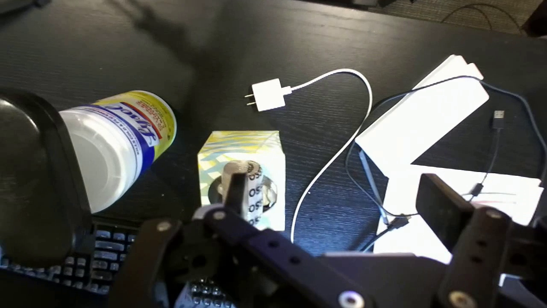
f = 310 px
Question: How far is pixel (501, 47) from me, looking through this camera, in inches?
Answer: Roughly 19.8 in.

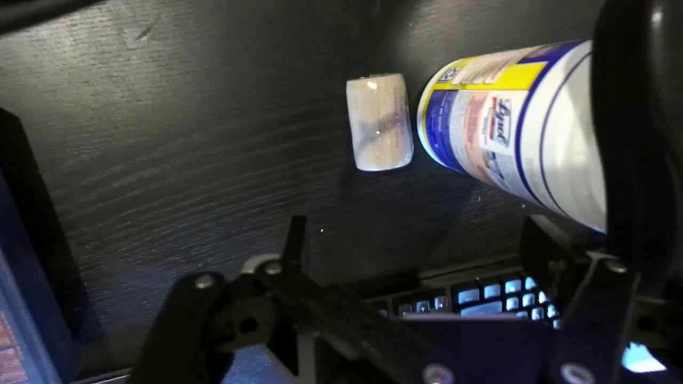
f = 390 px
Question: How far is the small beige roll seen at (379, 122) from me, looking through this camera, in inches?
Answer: Roughly 13.4 in.

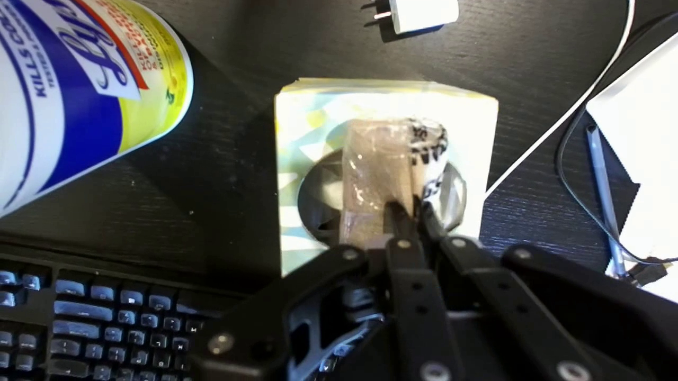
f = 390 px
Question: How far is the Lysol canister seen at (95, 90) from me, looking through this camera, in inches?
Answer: Roughly 6.8 in.

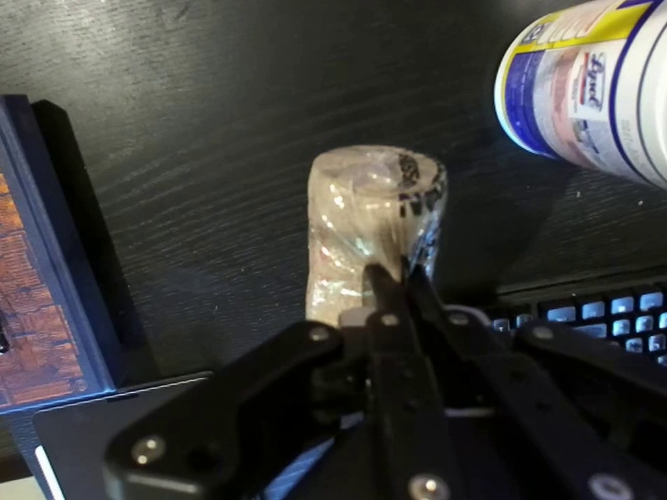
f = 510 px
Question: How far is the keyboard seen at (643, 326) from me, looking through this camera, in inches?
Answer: Roughly 17.0 in.

